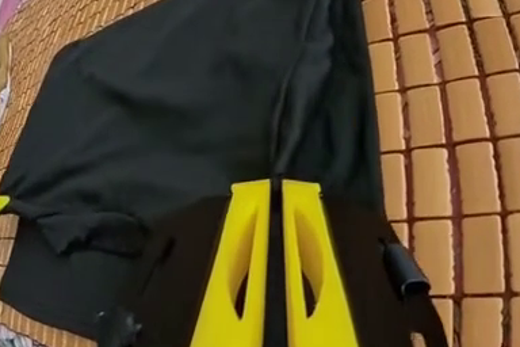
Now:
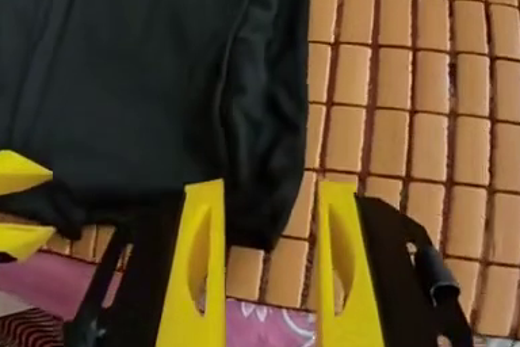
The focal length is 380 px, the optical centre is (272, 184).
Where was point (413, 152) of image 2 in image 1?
[511, 261]
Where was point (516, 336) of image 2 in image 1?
out of view
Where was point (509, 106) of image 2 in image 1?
out of view
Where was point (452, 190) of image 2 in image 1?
out of view
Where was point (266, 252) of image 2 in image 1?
out of view
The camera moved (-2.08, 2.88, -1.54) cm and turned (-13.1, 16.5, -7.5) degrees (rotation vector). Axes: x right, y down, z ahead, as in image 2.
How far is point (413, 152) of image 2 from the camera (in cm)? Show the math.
Same point in image 1: (511, 261)
Lens distortion: too large to triangulate
Estimated depth ≈ 22.5 cm
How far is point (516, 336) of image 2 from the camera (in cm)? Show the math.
Same point in image 1: out of view, so can't triangulate
Estimated depth ≈ 19.6 cm
